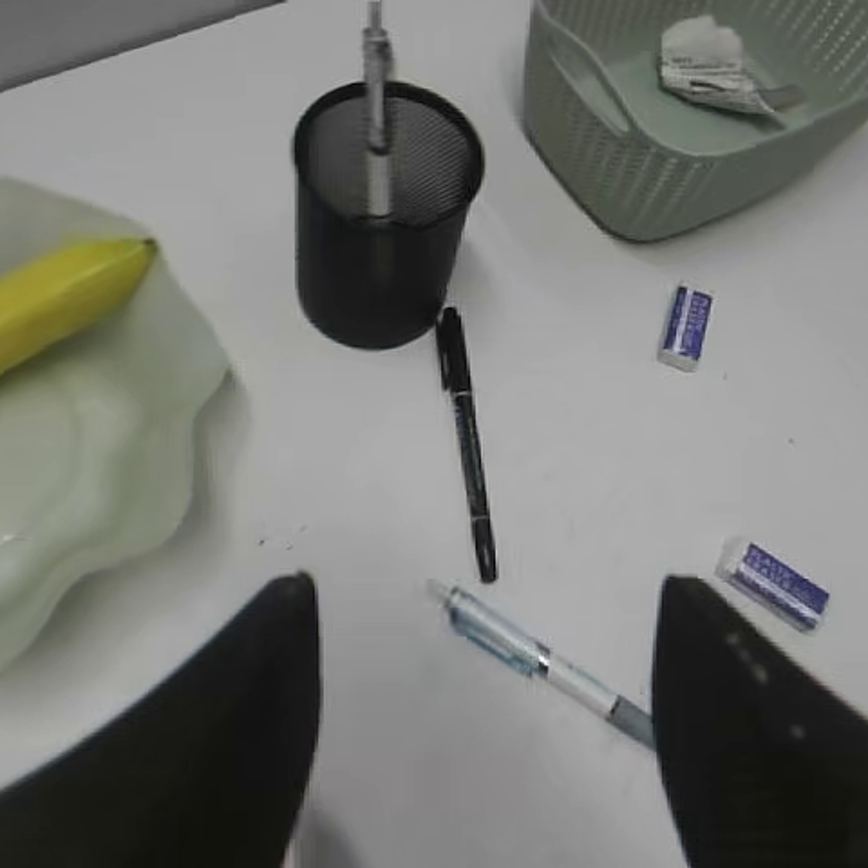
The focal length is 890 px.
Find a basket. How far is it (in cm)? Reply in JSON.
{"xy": [653, 163], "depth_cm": 40.3}
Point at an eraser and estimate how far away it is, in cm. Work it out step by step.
Location: (745, 568)
Opposite edges: (761, 601), (784, 565)
Apparent span = √((784 - 761)² + (601 - 565)²) = 43 px
True span ≈ 1.9 cm
Depth = focal length · true span / apparent span = 890 · 1.9 / 43 = 39.3 cm
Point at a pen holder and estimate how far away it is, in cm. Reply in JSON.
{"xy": [371, 272], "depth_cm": 36.9}
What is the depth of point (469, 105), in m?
0.508
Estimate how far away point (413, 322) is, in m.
0.418
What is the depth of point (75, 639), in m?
0.355
